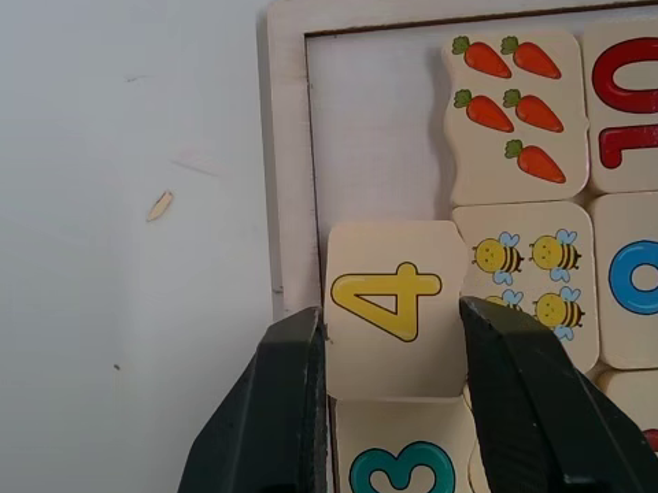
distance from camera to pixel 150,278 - 5 inches.
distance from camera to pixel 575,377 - 3 inches.
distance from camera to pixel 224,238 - 5 inches.
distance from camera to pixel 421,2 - 5 inches.
